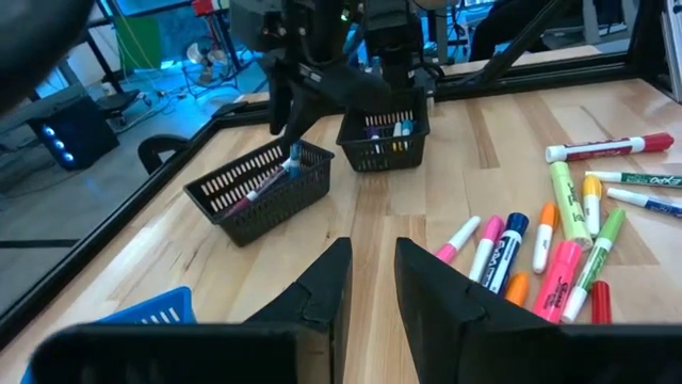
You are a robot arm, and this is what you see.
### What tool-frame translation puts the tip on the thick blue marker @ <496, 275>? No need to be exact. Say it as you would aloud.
one hundred eight millimetres to the right / ninety-five millimetres down / one hundred thirty-five millimetres forward

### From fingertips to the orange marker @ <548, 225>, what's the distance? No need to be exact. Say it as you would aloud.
two hundred sixty millimetres

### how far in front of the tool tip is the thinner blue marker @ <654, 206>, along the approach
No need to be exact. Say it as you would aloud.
one hundred eighty-four millimetres

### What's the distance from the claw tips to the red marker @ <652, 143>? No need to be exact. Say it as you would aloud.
four hundred thirteen millimetres

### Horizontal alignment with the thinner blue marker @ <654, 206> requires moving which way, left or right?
right

